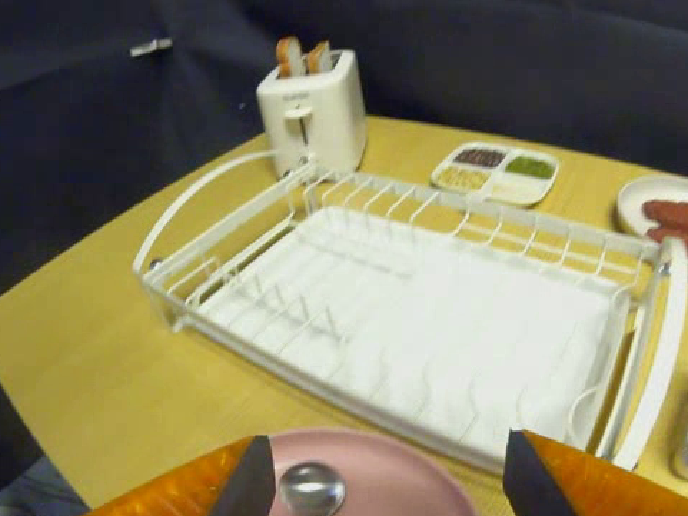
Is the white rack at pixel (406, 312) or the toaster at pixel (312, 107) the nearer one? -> the white rack
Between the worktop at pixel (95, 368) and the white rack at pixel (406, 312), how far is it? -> approx. 0.311 m
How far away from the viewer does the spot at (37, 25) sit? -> approx. 0.681 m
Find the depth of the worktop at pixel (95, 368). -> approx. 0.407 m
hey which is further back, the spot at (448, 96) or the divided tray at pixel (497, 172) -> the spot at (448, 96)
